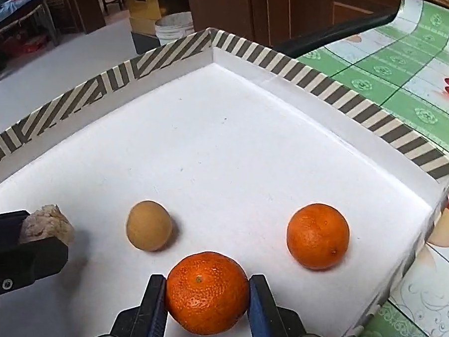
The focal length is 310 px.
Q1. Which one is less deep in the scene, the small round brown fruit at column 150, row 225 or the tray?
A1. the small round brown fruit

Q2. To grasp the small round brown fruit at column 150, row 225, what opening width is needed?
A2. 2.3 cm

Q3. Estimate the orange at column 205, row 286's real width, not how big it looks in the image.
A3. 3.2 cm

